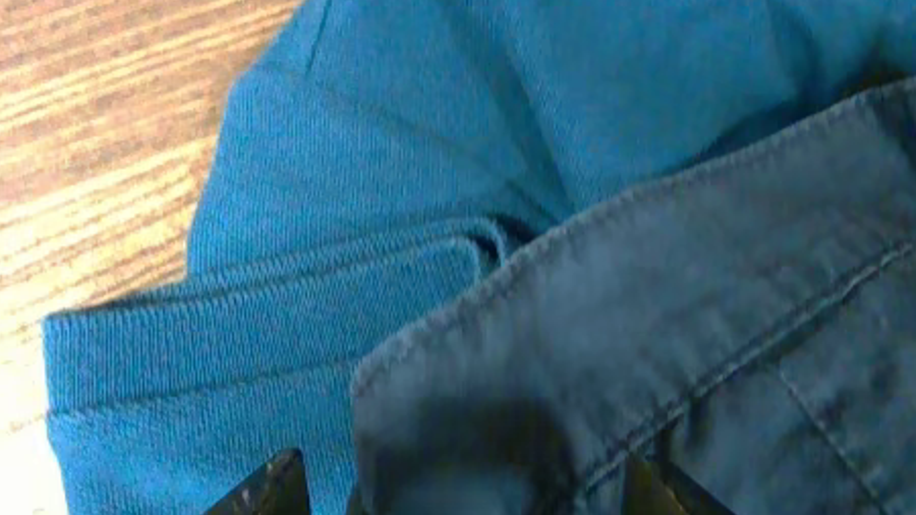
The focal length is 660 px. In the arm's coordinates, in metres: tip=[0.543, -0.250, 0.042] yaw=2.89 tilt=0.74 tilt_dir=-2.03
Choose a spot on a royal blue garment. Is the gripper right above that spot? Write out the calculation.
Royal blue garment: pixel (558, 35)
Spot straight below the gripper: (465, 477)
Gap right in the picture ≈ 0.021 m
Gap up in the picture ≈ 0.092 m
Picture right, in the arm's axes = (cos(yaw), sin(yaw)) = (cos(2.89), sin(2.89)) = (-0.969, 0.249)
Picture up, in the arm's axes = (-sin(yaw), cos(yaw)) = (-0.249, -0.969)
Move = gap right × picture right + gap up × picture up = 0.021 × (-0.969, 0.249) + 0.092 × (-0.249, -0.969) = (-0.043, -0.084) m
New position = tip + move = (0.543, -0.250) + (-0.043, -0.084) = (0.500, -0.334) m
Distance to move = √((-0.043)² + (-0.084)²) = 0.094 m
Lined up (within 0.02 m)? 0.094 ≥ 0.02, so no
